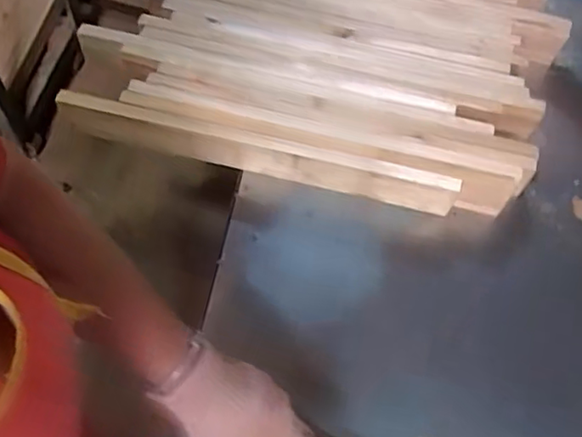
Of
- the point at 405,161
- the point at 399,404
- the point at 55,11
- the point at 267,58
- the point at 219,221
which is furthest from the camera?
the point at 55,11

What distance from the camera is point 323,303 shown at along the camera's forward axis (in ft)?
2.33

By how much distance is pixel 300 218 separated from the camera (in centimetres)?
76.9

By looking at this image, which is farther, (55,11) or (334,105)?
(55,11)

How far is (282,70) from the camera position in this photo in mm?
814

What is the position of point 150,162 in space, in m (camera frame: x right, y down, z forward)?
(-0.381, -0.151, 1.663)

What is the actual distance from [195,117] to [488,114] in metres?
0.38

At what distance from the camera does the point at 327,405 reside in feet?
2.06

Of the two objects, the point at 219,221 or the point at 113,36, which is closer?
the point at 113,36

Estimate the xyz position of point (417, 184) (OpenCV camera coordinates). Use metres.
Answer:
(0.152, -0.040, 0.733)

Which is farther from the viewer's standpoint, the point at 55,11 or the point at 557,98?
the point at 55,11

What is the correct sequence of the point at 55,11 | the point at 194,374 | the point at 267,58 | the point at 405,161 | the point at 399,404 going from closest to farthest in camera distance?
the point at 194,374, the point at 399,404, the point at 405,161, the point at 267,58, the point at 55,11

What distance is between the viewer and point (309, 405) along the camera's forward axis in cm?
63.0

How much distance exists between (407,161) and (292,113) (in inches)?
6.18

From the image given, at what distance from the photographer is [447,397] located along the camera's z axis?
2.149ft

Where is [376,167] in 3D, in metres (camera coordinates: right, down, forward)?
(0.104, -0.062, 0.740)

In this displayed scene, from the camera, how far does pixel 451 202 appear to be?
0.75 metres

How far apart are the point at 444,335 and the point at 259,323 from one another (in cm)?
21.0

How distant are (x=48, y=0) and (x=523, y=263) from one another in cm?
164.0

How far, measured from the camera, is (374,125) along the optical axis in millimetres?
771

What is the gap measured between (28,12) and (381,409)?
1674 millimetres

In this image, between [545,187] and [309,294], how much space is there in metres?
0.34

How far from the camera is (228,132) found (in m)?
0.75
